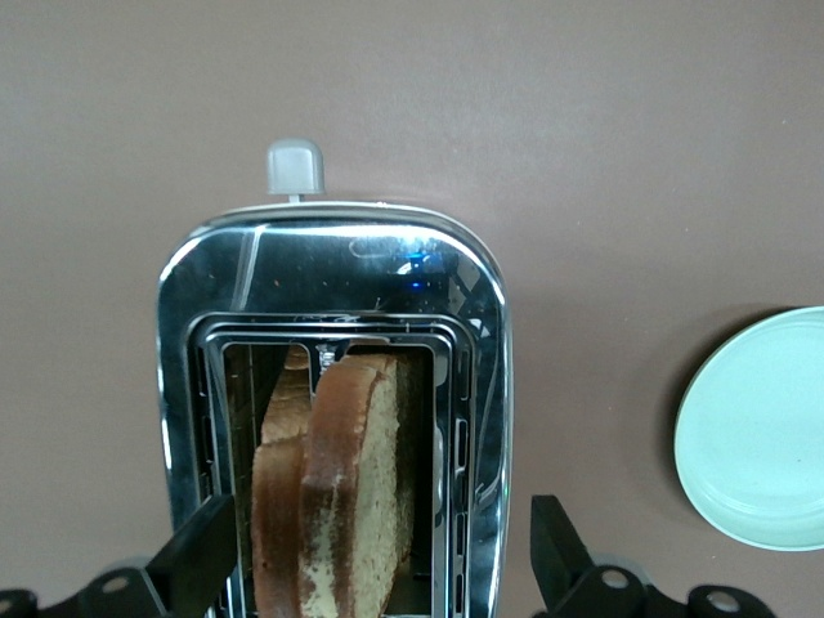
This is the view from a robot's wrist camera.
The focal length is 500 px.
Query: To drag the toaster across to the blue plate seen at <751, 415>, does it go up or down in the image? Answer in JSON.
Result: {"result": "down"}
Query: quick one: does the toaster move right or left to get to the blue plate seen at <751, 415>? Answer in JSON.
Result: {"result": "right"}
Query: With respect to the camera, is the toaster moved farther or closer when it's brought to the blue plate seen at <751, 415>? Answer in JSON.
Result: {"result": "farther"}
